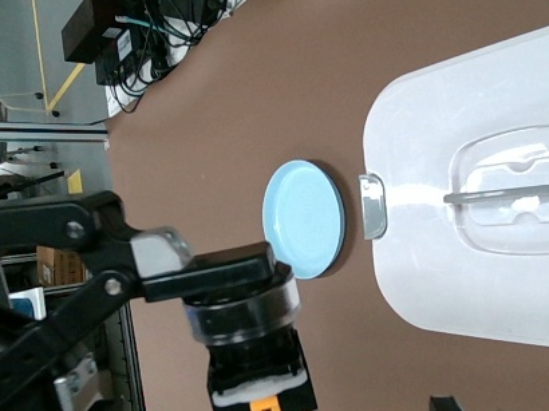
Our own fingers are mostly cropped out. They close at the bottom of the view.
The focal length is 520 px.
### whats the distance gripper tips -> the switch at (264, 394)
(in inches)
1.2 in.

